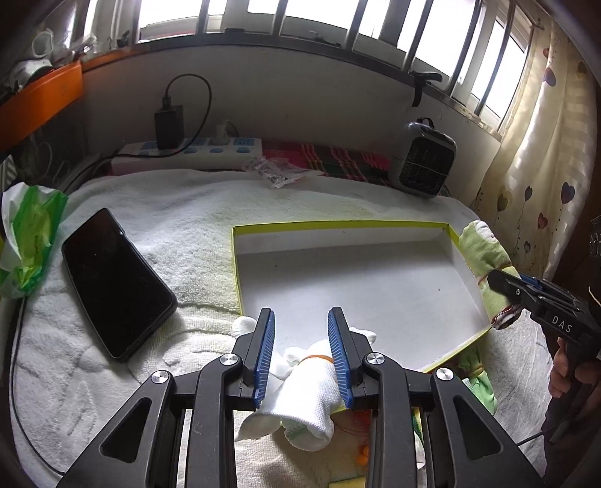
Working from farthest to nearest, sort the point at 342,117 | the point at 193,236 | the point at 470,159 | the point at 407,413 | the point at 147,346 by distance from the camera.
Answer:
1. the point at 470,159
2. the point at 342,117
3. the point at 193,236
4. the point at 147,346
5. the point at 407,413

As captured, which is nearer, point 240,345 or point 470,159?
point 240,345

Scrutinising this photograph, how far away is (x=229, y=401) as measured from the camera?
0.063 meters

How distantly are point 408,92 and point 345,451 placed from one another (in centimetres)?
58.8

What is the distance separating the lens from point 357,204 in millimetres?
295

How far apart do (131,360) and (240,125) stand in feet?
1.378

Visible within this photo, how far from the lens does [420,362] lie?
169 millimetres

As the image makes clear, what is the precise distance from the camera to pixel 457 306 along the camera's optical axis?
0.219 metres

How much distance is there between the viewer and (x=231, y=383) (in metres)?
0.070

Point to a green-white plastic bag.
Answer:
(29, 232)

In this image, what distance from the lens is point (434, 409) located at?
5.4 centimetres

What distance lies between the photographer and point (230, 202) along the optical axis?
0.247 metres

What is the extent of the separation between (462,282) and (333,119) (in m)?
0.382

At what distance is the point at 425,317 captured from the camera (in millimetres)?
200

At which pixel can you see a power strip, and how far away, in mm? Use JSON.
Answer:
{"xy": [202, 146], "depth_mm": 312}

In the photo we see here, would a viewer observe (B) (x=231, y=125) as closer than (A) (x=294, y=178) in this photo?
No

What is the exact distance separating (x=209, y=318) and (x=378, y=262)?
0.172 m

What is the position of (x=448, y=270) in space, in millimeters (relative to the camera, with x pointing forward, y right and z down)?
(256, 192, 19)

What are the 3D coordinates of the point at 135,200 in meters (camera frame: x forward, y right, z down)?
(0.227, -0.202, -0.068)

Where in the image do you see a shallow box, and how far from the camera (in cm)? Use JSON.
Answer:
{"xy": [339, 225], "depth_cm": 21.7}

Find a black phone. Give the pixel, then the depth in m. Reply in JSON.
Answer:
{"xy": [112, 280], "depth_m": 0.148}

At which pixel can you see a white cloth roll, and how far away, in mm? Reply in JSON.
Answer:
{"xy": [311, 386], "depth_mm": 88}
